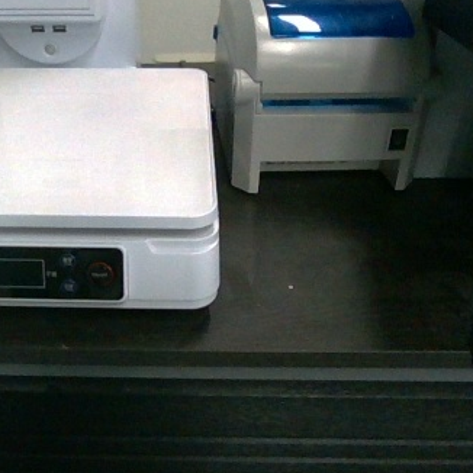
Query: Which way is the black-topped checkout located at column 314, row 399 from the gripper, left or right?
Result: right
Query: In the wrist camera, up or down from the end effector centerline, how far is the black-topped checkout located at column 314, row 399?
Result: 10 in down
